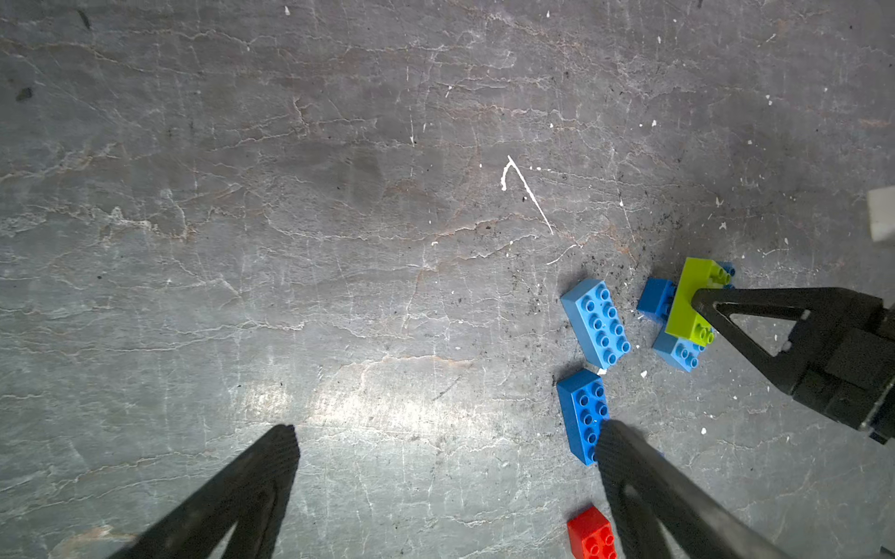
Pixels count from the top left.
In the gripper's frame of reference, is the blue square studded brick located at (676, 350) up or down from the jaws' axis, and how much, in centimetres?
down 10.4 cm
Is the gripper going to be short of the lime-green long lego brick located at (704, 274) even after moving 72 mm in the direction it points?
yes
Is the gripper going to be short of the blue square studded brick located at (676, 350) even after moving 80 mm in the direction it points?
yes
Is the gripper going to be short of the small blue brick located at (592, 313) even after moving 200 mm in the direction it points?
no
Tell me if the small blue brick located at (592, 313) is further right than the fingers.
yes
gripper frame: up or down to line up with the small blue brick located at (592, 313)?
down
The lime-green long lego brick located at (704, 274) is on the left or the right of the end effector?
right
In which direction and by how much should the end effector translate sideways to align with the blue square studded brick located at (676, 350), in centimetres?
right 21.0 cm
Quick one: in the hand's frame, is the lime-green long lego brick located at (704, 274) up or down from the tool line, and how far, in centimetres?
down 3.0 cm
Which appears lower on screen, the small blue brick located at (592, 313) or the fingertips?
the fingertips
